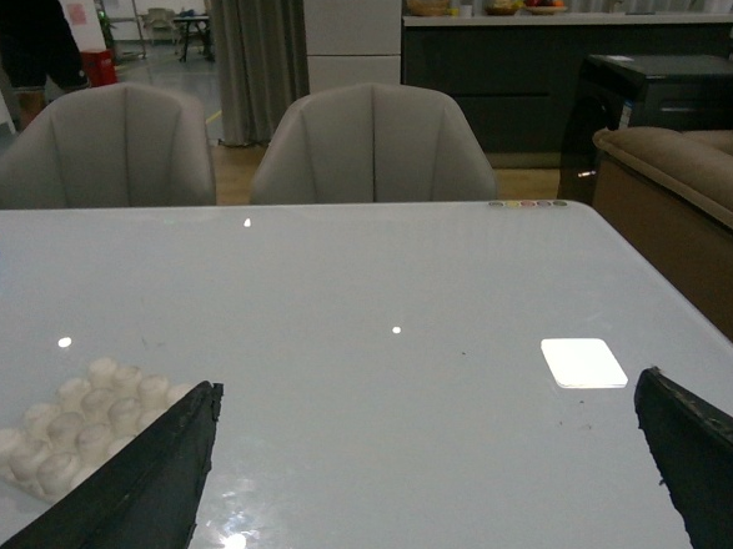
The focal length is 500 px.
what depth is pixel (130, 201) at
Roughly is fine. 102 centimeters
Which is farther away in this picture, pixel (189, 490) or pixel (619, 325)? pixel (619, 325)
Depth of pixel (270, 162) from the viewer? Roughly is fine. 93 centimeters
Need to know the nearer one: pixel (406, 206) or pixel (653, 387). pixel (653, 387)
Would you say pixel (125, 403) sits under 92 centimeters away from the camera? yes
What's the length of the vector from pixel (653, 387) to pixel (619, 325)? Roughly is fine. 54 centimeters
